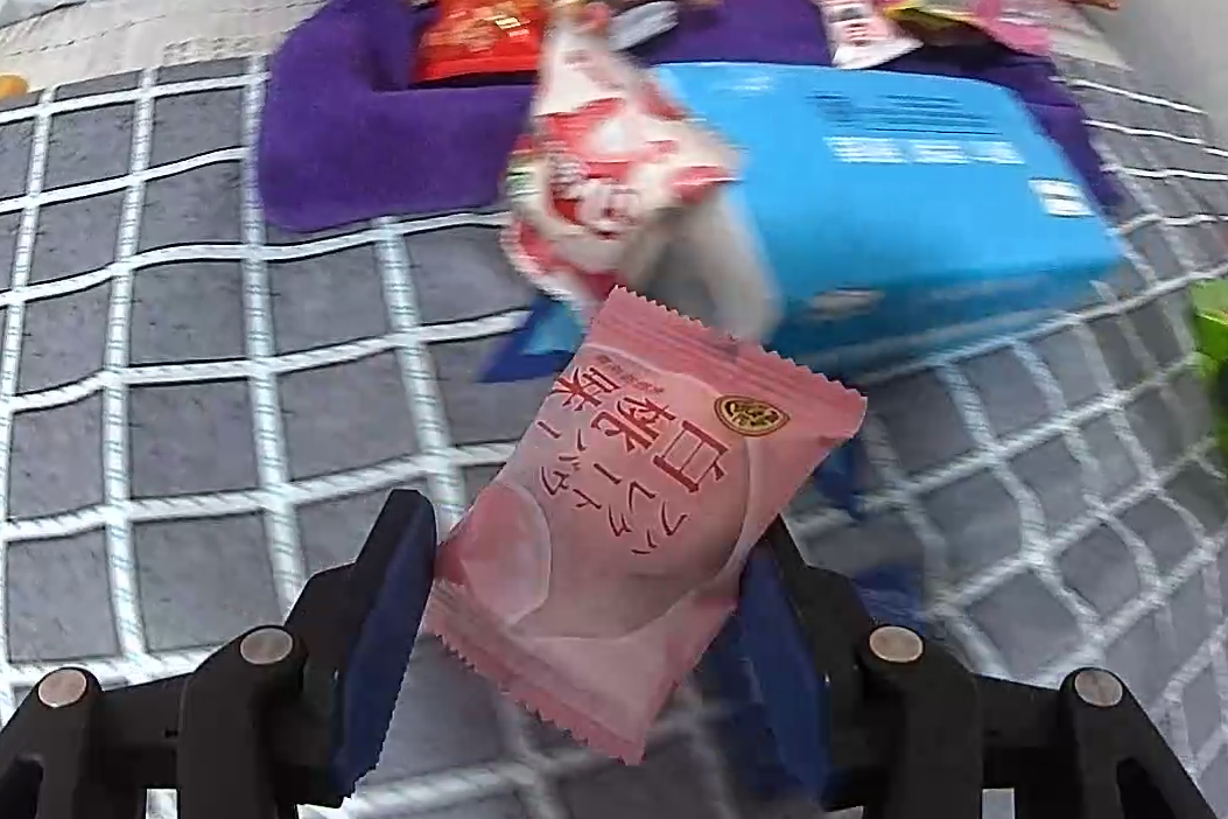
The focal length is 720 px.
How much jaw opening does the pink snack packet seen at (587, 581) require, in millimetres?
40
